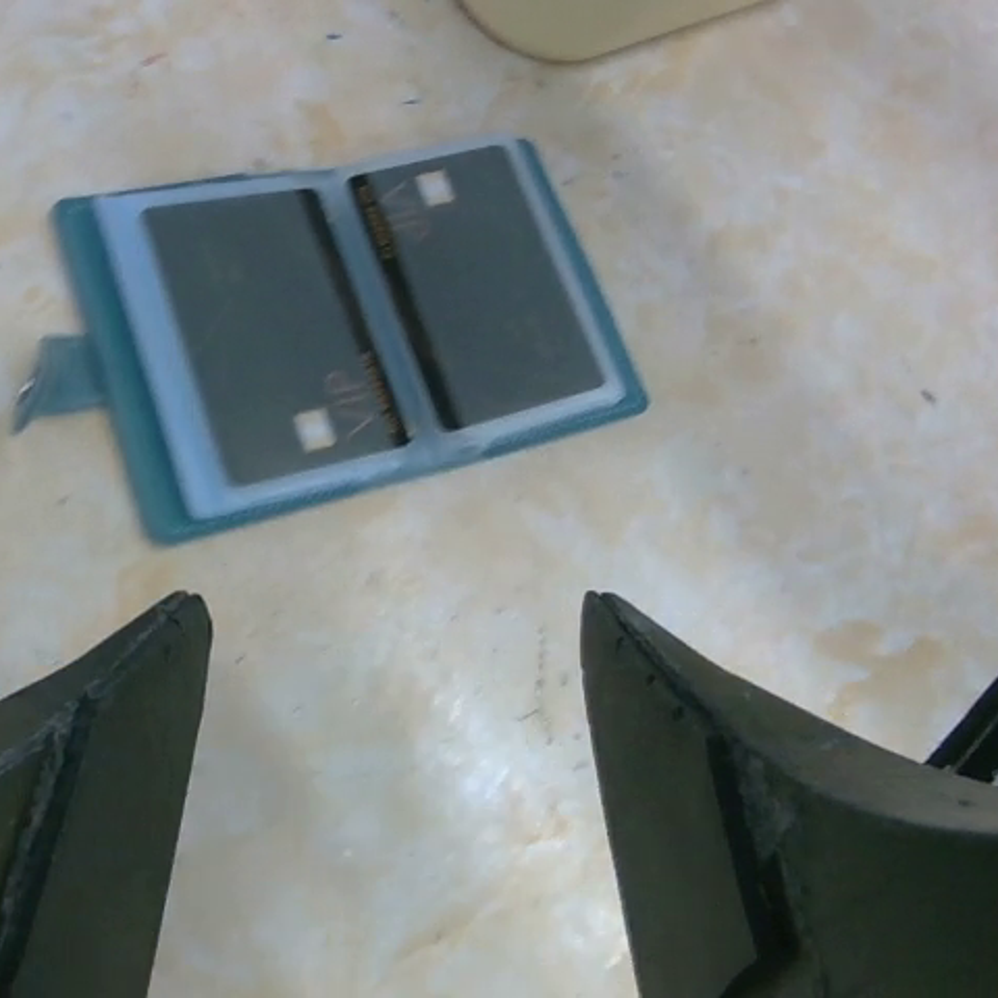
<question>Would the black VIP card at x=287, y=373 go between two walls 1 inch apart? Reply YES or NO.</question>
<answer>NO</answer>
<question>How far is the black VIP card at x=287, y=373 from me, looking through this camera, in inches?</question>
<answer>approximately 9.7 inches</answer>
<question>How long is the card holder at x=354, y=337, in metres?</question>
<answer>approximately 0.170 metres</answer>
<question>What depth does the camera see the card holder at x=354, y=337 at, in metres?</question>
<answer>approximately 0.256 metres</answer>
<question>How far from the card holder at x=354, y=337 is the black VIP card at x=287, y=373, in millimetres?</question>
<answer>approximately 23 millimetres</answer>
